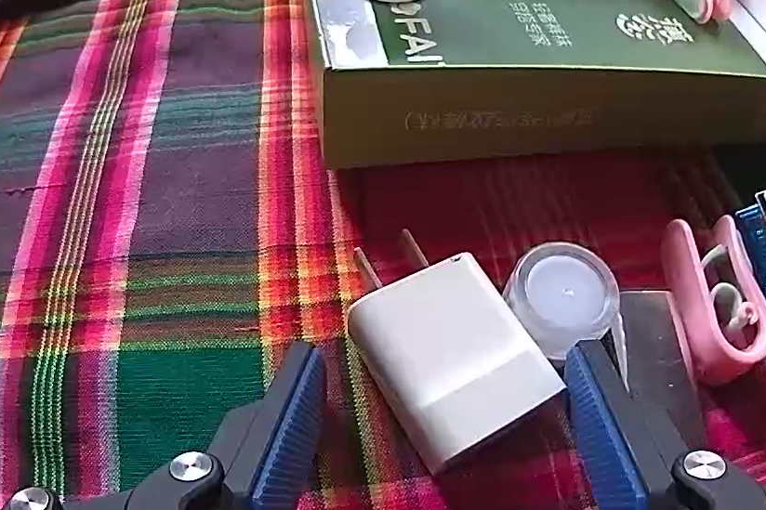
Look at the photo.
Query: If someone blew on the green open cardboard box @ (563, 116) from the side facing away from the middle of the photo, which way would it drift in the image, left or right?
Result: left
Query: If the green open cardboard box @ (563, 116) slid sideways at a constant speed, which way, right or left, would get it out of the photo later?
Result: left
